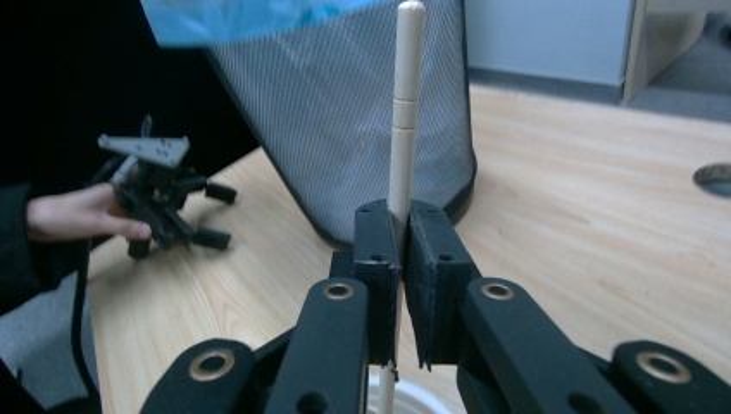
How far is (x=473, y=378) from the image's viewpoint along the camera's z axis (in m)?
0.07

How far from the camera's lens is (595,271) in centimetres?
28.8

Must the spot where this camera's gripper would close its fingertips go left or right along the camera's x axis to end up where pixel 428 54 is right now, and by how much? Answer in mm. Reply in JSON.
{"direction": "right", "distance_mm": 37}

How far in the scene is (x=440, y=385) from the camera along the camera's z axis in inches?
10.16

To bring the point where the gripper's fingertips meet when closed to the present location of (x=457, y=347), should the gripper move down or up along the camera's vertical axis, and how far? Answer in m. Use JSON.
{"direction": "down", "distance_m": 0.023}

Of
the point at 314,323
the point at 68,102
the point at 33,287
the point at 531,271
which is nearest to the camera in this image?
the point at 314,323

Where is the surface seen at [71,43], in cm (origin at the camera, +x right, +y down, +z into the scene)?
(-74.9, -41.6, 95.1)

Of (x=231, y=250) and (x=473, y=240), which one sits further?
(x=231, y=250)

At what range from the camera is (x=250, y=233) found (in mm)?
461

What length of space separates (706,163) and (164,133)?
1.25 m

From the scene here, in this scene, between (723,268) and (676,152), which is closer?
(723,268)

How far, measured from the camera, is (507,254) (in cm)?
32.4

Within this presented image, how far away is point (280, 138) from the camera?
30.6 centimetres

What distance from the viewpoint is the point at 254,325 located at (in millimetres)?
348

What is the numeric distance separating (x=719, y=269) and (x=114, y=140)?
0.54 m

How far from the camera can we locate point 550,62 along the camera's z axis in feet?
5.15

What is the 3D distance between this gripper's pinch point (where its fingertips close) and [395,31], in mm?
182

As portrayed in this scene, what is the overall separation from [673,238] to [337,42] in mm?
294

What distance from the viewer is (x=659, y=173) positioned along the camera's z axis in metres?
0.34

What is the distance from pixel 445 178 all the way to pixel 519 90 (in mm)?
1664

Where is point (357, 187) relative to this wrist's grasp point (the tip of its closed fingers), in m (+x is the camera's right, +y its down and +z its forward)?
(-0.015, -0.023, 0.210)

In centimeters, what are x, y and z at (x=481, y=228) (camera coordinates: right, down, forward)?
(11.2, 2.1, 35.6)

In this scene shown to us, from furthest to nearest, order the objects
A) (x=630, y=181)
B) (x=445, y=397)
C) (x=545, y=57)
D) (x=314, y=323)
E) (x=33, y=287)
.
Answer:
(x=545, y=57) → (x=33, y=287) → (x=630, y=181) → (x=445, y=397) → (x=314, y=323)

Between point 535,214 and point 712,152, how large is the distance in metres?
0.17

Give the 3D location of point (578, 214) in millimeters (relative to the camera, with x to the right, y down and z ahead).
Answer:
(191, 7, 334)

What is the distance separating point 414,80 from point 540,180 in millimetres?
341

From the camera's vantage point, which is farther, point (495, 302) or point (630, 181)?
point (630, 181)
